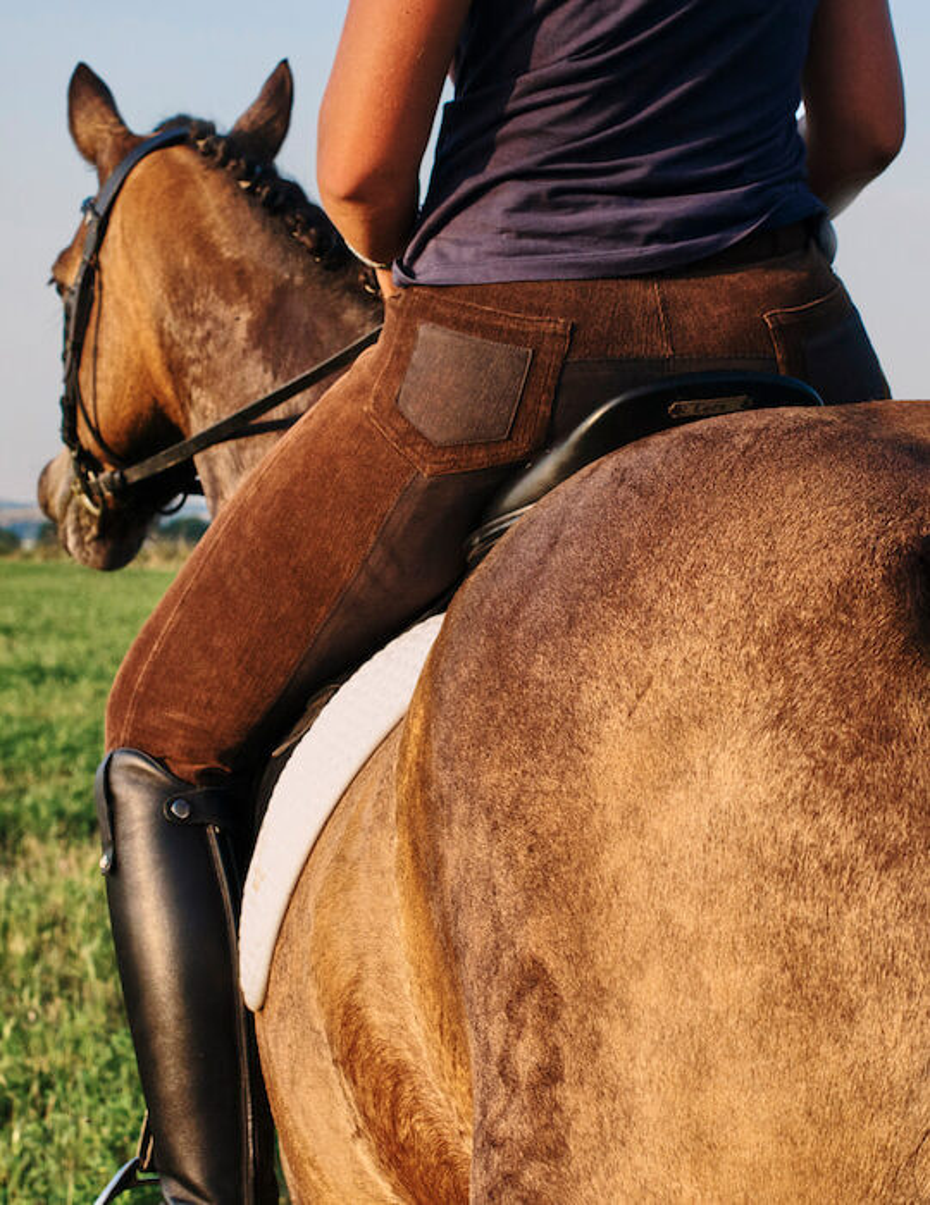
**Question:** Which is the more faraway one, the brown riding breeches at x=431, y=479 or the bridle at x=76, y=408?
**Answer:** bridle

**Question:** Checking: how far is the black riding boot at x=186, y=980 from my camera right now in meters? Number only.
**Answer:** 1.62

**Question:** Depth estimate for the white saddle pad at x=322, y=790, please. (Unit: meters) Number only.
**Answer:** 1.48

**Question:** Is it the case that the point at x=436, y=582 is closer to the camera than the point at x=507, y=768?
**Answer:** no

